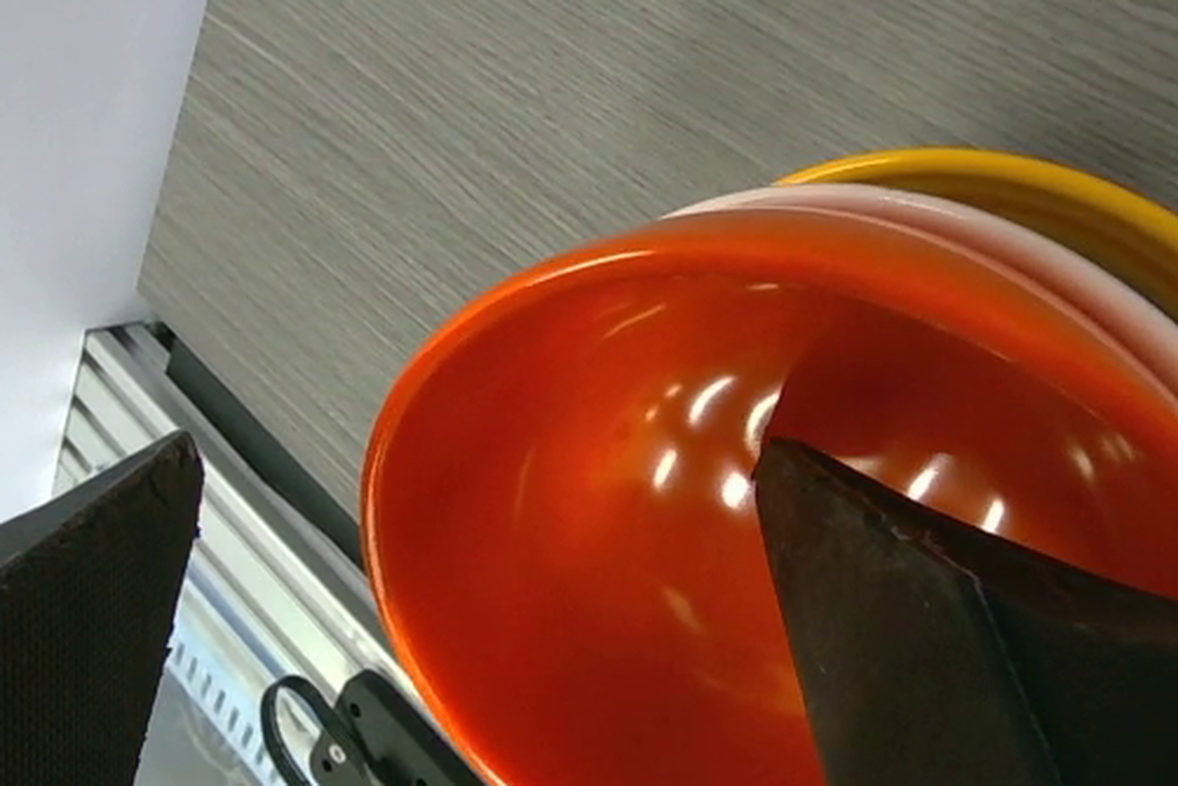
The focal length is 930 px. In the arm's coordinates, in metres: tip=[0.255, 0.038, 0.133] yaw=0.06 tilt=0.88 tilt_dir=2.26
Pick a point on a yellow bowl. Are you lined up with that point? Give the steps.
Yellow bowl: pixel (1099, 219)
Where the gripper would land if lowered straight down: (488, 455)
Offset right in the picture ≈ 0.078 m
Offset up in the picture ≈ 0.038 m
Picture right, in the arm's axes = (cos(yaw), sin(yaw)) = (cos(0.06), sin(0.06)) = (0.998, 0.060)
Picture up, in the arm's axes = (-sin(yaw), cos(yaw)) = (-0.060, 0.998)
Move = offset right × picture right + offset up × picture up = 0.078 × (0.998, 0.060) + 0.038 × (-0.060, 0.998) = (0.076, 0.043) m
New position = tip + move = (0.255, 0.038) + (0.076, 0.043) = (0.331, 0.081) m
Distance to move = √(0.076² + 0.043²) = 0.087 m
Lined up (within 0.02 m)? 0.087 ≥ 0.02, so no
